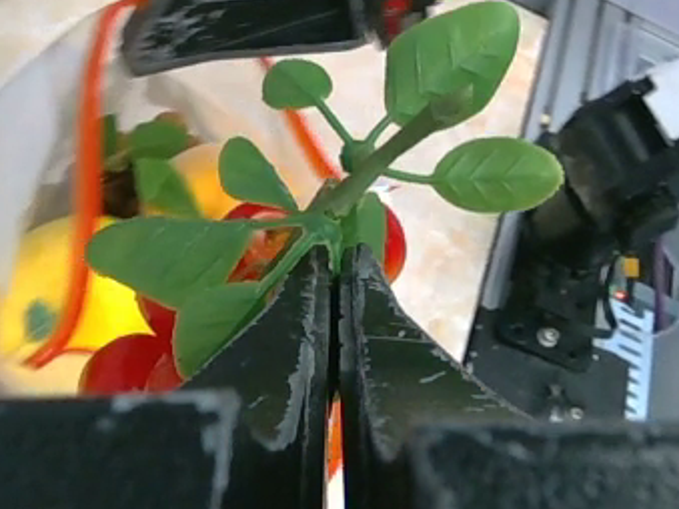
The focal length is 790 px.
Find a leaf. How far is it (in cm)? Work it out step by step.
Location: (495, 173)
Edges: (496, 137), (496, 211)
Span in pixels = 211 - 137 = 74 px
True span ≈ 1.4 cm
Depth = focal length * true span / span in pixels = 790 * 1.4 / 74 = 14.9 cm
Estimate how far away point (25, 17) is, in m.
0.57
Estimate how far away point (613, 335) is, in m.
0.55
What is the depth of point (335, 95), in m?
0.61
